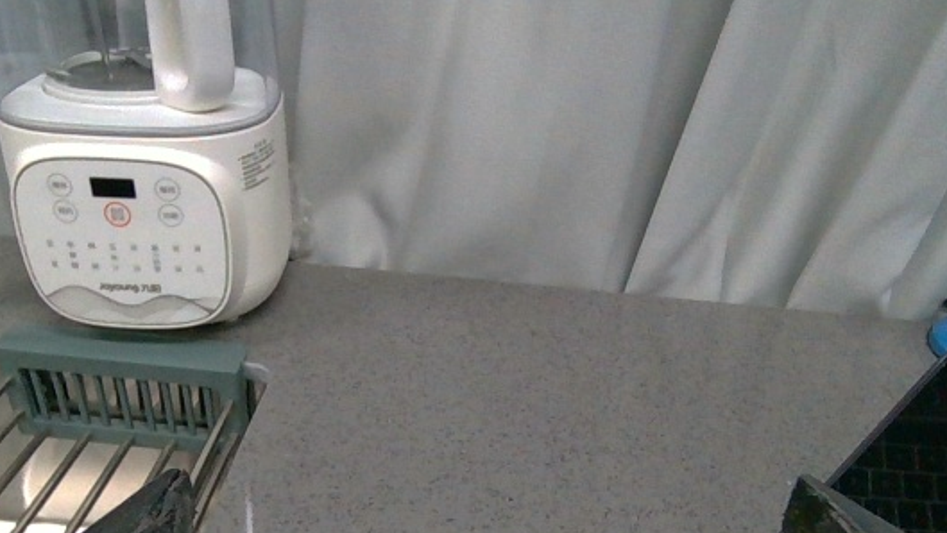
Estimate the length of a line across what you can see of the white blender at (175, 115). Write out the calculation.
Real size: about 19.9 cm
Endpoints: (0, 135), (281, 104)
Size in the image = sqrt((281 - 0)^2 + (135 - 104)^2) = 283 px
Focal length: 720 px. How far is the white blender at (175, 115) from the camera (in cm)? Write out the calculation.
Depth = focal length * real size / size in the image = 720 * 19.9 / 283 = 50.6 cm
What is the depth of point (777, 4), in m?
0.549
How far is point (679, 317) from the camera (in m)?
0.670
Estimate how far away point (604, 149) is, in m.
0.621
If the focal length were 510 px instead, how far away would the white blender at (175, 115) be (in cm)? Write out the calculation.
Depth = focal length * real size / size in the image = 510 * 19.9 / 283 = 35.9 cm
